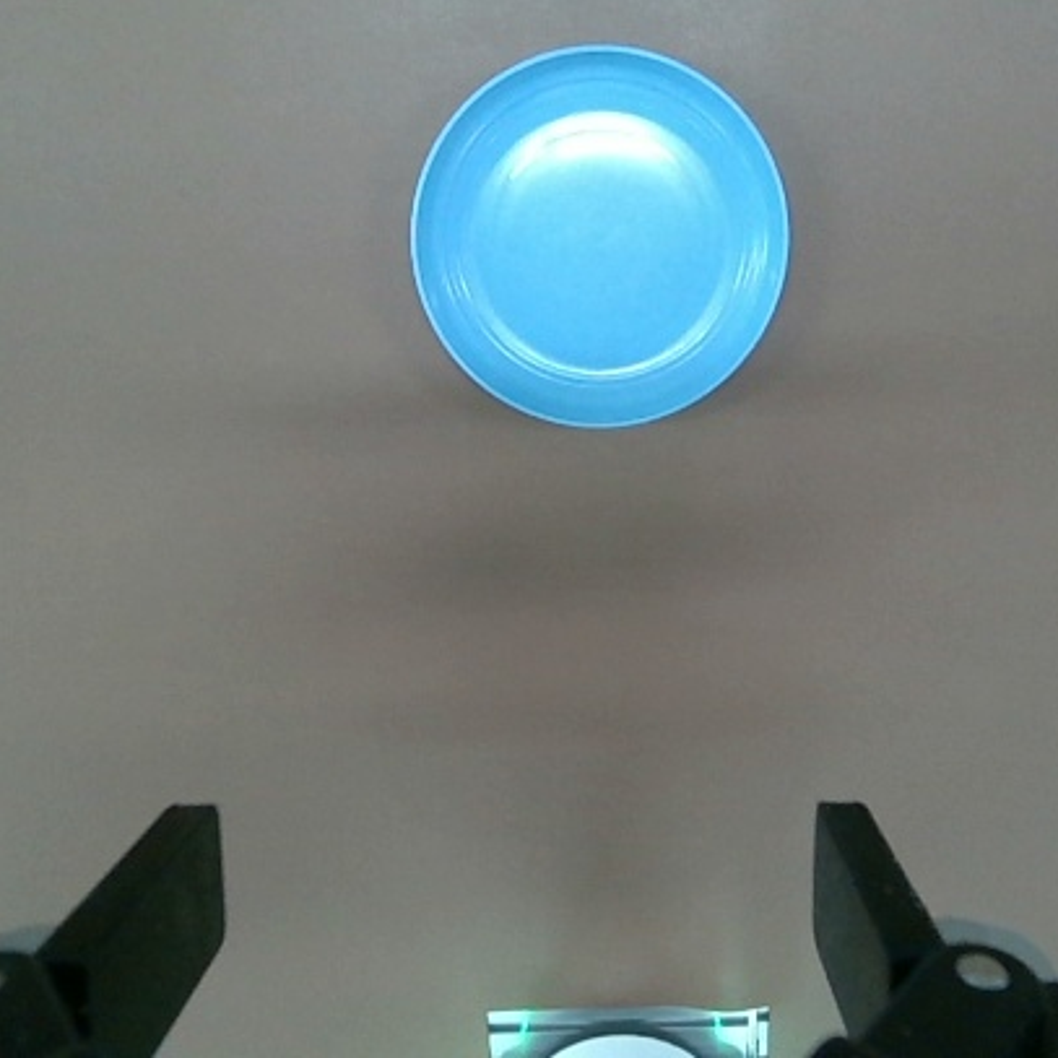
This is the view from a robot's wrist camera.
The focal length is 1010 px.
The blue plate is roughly 20 centimeters across.
